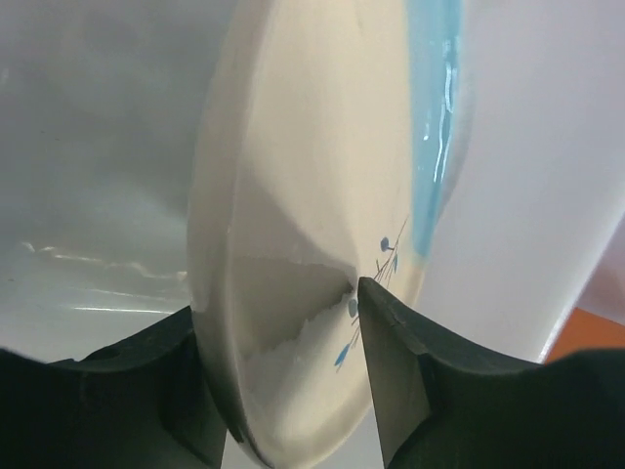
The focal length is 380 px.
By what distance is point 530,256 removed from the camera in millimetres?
213

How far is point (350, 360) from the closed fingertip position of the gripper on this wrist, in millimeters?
43

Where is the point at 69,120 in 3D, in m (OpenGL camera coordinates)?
(-0.091, 0.046, -0.147)

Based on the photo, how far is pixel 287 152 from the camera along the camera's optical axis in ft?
0.309

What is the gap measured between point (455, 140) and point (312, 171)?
184 mm

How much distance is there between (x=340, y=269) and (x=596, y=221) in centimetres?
15.8

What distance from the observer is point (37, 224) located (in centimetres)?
15.4

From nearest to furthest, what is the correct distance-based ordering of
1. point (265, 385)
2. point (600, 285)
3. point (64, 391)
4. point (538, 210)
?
point (64, 391), point (265, 385), point (538, 210), point (600, 285)

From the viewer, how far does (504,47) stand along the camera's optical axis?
0.252 metres

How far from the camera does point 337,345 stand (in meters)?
0.147

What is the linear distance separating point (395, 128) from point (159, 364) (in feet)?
0.438

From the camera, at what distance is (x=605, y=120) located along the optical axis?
0.674 ft

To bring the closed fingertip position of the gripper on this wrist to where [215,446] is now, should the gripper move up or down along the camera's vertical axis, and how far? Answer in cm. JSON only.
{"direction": "down", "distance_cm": 4.0}

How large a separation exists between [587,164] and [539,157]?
0.079 ft

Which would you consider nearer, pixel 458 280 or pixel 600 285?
pixel 458 280

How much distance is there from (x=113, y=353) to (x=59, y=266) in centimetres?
11.4

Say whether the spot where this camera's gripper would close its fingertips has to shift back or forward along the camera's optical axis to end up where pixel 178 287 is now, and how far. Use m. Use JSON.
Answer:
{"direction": "forward", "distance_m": 0.054}

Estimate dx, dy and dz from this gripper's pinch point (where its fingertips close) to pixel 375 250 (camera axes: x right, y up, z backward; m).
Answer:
(0.032, 0.013, -0.015)

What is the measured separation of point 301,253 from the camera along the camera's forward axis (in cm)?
10.8

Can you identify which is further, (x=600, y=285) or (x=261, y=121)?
(x=600, y=285)

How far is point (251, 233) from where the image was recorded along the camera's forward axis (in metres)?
0.087

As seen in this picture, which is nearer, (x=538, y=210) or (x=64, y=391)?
(x=64, y=391)

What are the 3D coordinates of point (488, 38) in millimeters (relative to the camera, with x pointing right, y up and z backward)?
(126, 137, -260)

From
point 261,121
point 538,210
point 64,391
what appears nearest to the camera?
point 64,391

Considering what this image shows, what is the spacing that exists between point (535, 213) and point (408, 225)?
0.076 meters

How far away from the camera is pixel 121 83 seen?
0.153m

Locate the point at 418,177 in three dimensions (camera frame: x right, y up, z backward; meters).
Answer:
(0.062, 0.033, -0.210)
